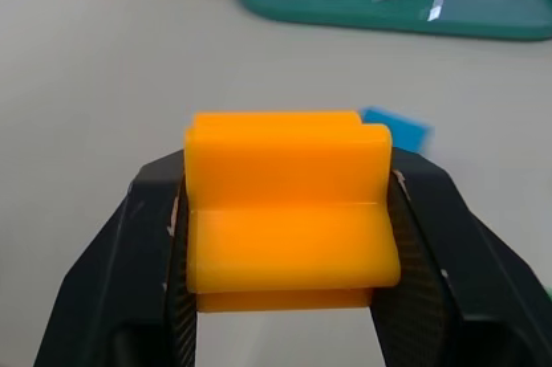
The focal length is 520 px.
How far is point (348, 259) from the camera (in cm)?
7.2
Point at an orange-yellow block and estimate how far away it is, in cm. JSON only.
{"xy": [285, 186], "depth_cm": 7.7}
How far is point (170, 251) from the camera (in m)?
0.064
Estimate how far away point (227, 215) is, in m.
0.078
